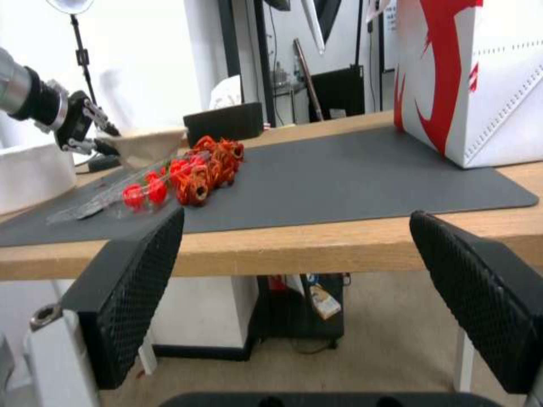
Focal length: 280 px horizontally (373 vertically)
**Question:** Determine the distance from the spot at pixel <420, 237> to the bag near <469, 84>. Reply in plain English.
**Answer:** The Euclidean distance from the spot at pixel <420, 237> to the bag near <469, 84> measures 0.254 meters.

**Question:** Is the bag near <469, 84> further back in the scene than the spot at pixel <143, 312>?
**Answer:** yep

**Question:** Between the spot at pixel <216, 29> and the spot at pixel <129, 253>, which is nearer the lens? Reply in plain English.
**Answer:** In the depth comparison of the spot at pixel <129, 253> and the spot at pixel <216, 29>, the closer one is the spot at pixel <129, 253>.

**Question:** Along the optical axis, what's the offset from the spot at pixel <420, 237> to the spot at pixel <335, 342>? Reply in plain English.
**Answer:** Depth-wise, the spot at pixel <335, 342> exceeds the spot at pixel <420, 237> by 1.091 meters.

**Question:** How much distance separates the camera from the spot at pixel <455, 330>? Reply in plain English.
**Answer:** In this image, the depth of the spot at pixel <455, 330> is roughly 1.149 meters.

